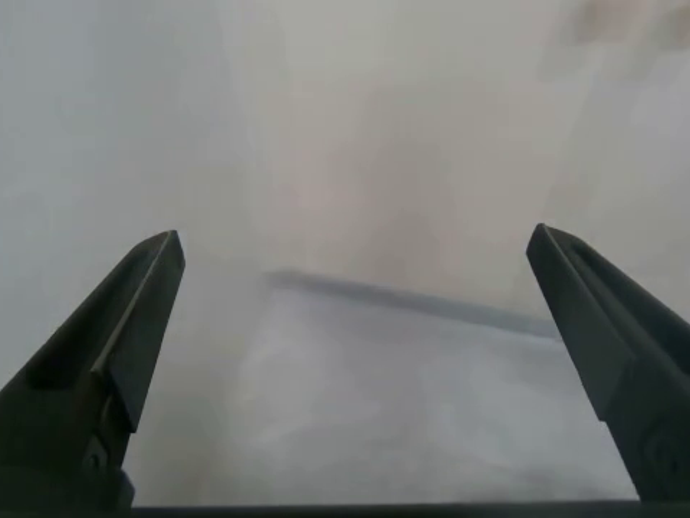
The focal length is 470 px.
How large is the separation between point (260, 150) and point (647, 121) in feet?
1.52

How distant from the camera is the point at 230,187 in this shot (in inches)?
24.19

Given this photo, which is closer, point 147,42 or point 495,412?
point 147,42

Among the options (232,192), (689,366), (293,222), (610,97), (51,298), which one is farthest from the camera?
(293,222)

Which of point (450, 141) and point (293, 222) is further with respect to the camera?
point (293, 222)

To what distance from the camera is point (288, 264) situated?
2.610ft

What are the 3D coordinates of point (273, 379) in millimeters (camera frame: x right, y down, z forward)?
(-123, 203, 788)

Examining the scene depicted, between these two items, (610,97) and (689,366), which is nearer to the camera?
(689,366)

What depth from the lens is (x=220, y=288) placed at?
2.147 feet

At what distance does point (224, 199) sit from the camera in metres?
0.60

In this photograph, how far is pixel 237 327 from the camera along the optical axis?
733 millimetres

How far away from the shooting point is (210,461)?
68.3 cm

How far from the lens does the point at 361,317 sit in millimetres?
878

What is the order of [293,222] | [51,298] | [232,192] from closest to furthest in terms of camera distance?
1. [51,298]
2. [232,192]
3. [293,222]

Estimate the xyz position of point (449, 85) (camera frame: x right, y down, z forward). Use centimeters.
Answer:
(11.6, -19.5, 53.2)

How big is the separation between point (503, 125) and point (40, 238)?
1.595 ft

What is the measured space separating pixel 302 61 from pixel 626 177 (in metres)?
0.41

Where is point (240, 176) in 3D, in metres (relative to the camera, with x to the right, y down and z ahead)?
(-0.144, -0.114, 0.637)

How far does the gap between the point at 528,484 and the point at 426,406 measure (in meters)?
0.18

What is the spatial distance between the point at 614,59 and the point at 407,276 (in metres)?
0.40

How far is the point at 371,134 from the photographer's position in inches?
23.45

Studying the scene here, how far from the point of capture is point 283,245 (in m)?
0.77

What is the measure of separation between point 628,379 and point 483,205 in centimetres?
57.2
